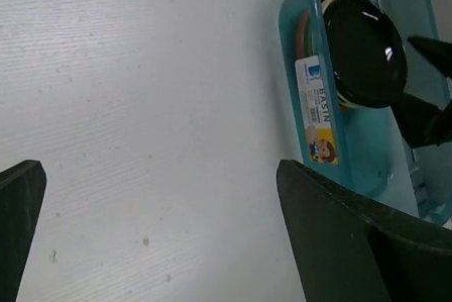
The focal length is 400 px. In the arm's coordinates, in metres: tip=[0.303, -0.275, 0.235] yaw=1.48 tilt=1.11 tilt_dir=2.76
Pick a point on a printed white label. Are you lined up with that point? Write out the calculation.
Printed white label: at (318, 110)
Spot straight below the gripper: (39, 177)
Error right in the picture ≈ 0.291 m
Error up in the picture ≈ 0.076 m
Picture right, in the arm's axes = (cos(yaw), sin(yaw)) = (cos(1.48), sin(1.48)) = (0.091, 0.996)
Picture up, in the arm's axes = (-sin(yaw), cos(yaw)) = (-0.996, 0.091)
Move = error right × picture right + error up × picture up = 0.291 × (0.091, 0.996) + 0.076 × (-0.996, 0.091) = (-0.049, 0.297) m
Goal = tip + move = (0.303, -0.275) + (-0.049, 0.297) = (0.254, 0.022) m
Distance to move = √((-0.049)² + 0.297²) = 0.301 m
Lined up (within 0.02 m)? 0.301 ≥ 0.02, so no
